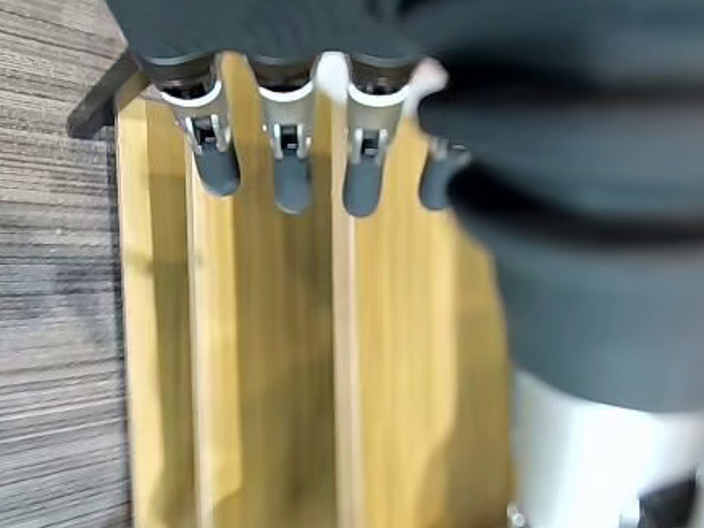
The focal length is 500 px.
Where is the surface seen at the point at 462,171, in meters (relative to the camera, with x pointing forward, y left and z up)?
(0.072, -0.016, 0.013)

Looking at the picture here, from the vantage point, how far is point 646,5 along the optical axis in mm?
39

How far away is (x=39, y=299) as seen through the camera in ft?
1.81

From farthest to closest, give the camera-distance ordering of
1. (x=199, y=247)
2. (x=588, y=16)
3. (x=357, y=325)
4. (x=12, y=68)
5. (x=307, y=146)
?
(x=12, y=68)
(x=199, y=247)
(x=357, y=325)
(x=307, y=146)
(x=588, y=16)

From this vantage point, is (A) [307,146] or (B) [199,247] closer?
(A) [307,146]

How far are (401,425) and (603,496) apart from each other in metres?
0.19

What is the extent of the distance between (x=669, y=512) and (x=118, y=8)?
0.428ft

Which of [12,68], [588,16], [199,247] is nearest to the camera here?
[588,16]

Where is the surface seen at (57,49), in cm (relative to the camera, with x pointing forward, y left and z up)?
(56.1, 31.7, 23.1)

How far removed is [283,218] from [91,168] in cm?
30.1

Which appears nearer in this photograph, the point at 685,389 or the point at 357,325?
the point at 685,389

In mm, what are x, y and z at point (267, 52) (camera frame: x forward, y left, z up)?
(81, 13, 33)

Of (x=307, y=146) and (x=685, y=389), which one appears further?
(x=307, y=146)

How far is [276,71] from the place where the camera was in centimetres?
13.5

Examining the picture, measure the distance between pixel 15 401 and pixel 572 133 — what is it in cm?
63.9

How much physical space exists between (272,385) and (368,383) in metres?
0.18

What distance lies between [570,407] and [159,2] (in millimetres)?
80

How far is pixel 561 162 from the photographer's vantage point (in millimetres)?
49

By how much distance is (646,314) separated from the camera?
5.5cm

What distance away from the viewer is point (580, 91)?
0.05 metres

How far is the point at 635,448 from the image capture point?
0.07m

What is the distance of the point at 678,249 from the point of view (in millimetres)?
49

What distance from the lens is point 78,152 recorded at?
57.4 centimetres
